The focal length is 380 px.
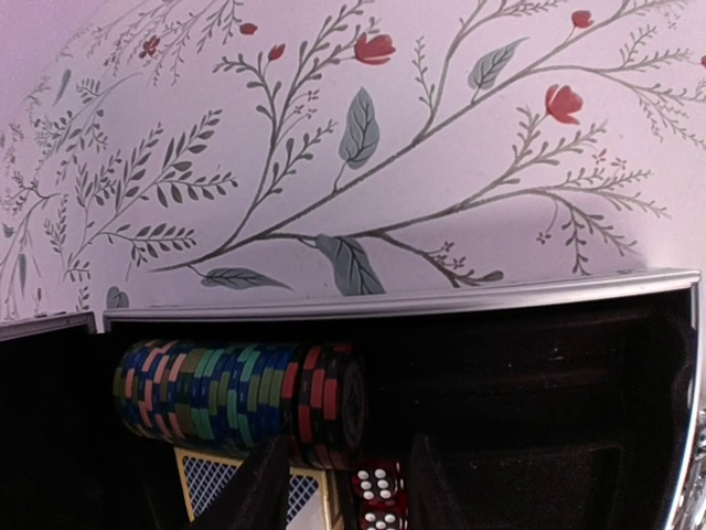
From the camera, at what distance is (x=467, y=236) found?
0.12 metres

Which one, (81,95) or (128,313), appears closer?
(128,313)

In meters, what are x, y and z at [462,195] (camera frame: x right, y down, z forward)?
(0.038, -0.022, 0.122)

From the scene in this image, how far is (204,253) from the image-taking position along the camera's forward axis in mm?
150

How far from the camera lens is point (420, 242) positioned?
12.6cm

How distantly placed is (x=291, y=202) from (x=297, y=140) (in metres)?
0.02

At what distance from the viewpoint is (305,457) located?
0.09 m

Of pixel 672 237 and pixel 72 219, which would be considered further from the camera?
pixel 72 219

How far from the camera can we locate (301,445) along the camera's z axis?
9.2cm

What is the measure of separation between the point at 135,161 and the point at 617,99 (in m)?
0.21

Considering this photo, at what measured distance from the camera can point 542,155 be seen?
0.11 metres

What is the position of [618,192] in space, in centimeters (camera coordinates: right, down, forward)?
(9.3, -2.3, 10.7)

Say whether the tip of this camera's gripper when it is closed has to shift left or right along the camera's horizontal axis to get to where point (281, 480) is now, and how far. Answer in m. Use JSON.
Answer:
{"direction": "left", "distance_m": 0.018}

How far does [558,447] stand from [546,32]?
14.6 cm

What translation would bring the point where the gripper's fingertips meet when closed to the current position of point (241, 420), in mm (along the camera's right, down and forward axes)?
(-31, -7, 2)

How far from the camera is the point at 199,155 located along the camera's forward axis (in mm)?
151

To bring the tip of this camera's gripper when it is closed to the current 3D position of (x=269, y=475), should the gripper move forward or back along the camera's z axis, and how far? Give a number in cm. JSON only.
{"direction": "back", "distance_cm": 2.1}

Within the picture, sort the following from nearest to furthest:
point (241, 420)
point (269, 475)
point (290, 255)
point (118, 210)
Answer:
point (269, 475) → point (241, 420) → point (290, 255) → point (118, 210)

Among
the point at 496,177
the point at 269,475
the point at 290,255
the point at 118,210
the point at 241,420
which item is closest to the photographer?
the point at 269,475

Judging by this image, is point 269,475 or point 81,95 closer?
point 269,475

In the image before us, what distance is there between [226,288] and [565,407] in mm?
133

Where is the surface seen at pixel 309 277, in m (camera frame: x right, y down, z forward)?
(-0.015, 0.006, 0.137)

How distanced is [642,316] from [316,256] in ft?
0.36

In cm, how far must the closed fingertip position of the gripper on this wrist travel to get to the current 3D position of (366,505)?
3.6

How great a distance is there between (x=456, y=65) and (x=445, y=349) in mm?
100

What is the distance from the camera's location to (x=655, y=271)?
4.04 inches

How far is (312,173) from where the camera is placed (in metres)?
0.14
